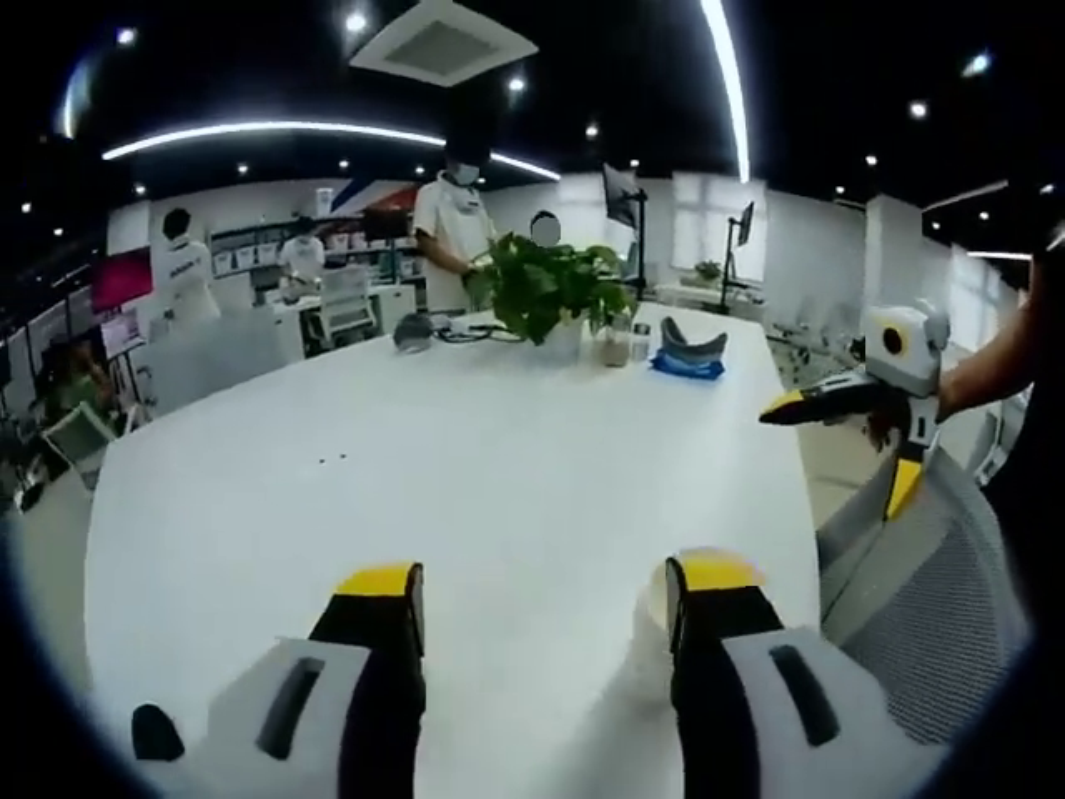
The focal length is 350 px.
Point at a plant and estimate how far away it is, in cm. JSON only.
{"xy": [538, 287], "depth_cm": 70.3}
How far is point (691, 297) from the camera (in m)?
3.240
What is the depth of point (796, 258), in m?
4.003
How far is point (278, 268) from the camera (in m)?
3.658
